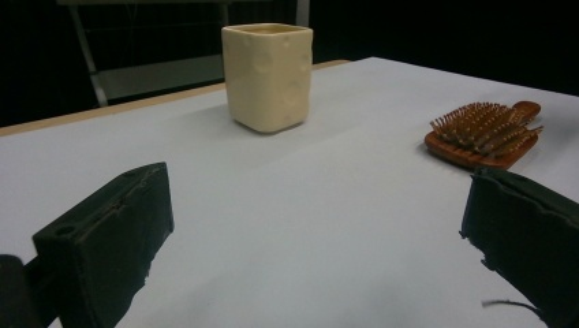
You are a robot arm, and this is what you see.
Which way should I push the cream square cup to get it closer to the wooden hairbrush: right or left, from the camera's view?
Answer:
right
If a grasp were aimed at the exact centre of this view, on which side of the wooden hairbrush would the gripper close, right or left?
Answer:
left
